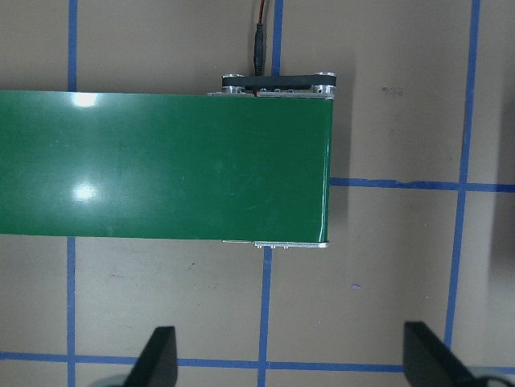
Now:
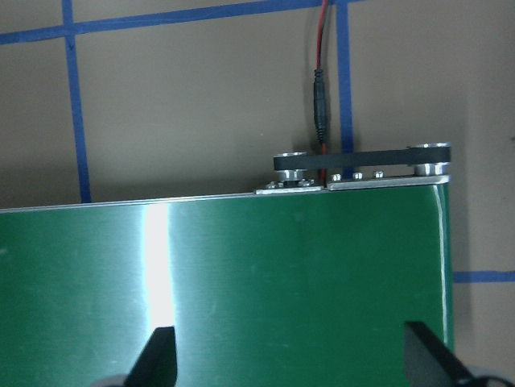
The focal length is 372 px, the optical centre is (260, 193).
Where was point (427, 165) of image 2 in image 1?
[321, 86]
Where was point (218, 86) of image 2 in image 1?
[186, 26]
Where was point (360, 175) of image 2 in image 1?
[278, 90]
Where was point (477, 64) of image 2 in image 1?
[364, 37]
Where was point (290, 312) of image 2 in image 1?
[223, 178]
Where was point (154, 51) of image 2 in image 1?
out of view
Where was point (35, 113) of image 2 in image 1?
[36, 26]
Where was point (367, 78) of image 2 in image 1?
[292, 36]
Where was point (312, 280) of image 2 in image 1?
[241, 157]
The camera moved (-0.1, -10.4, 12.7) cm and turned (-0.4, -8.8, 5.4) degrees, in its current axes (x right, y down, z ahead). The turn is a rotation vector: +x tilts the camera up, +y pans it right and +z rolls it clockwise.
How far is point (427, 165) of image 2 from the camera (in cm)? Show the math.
In image 1: (321, 86)
Lens distortion: small
Without the rotation = (321, 86) rotated by (0.4, 8.8, -5.4) degrees = (371, 71)
Parallax in y = 71 - 165 = -94 px
Pixels from centre = 71 - 193 = -122 px
Depth = (focal length * move down - pixels from centre * move ahead) / parallax = (372 * (-10.4) - (-122) * 12.7) / (-94) = (-3868.8 - (-1549.4)) / (-94) = -2319.4 / (-94) = 24.7 cm
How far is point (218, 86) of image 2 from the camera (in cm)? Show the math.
In image 1: (186, 26)
Lens distortion: small
Without the rotation = (186, 26) rotated by (0.4, 8.8, -5.4) degrees = (229, 31)
Parallax in y = 31 - 86 = -55 px
Pixels from centre = 31 - 193 = -162 px
Depth = (focal length * move down - pixels from centre * move ahead) / parallax = (372 * (-10.4) - (-162) * 12.7) / (-55) = (-3868.8 - (-2057.4)) / (-55) = -1811.4 / (-55) = 32.9 cm
